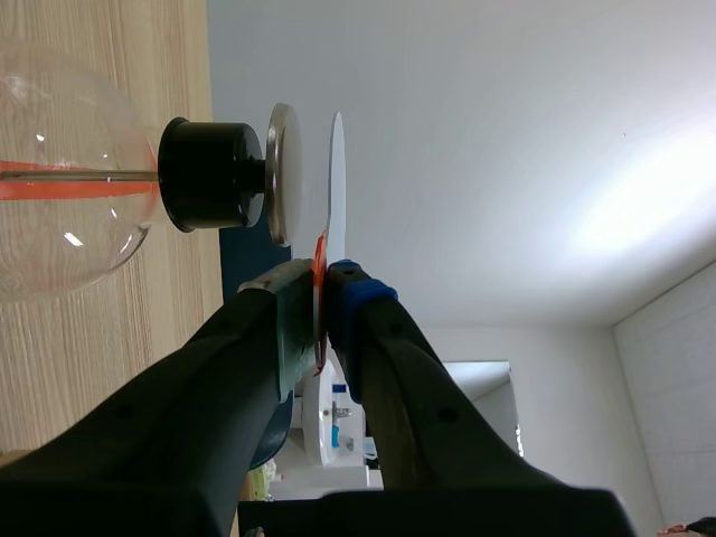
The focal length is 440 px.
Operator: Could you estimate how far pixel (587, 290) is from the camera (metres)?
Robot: 2.321
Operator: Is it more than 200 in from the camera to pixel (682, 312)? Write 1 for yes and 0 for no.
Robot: 0
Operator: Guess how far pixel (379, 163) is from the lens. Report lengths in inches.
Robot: 57.8
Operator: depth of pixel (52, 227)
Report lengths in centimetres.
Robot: 13.7
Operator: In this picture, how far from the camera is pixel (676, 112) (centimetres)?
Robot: 127.8
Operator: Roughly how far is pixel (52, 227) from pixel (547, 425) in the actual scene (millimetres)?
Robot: 2869
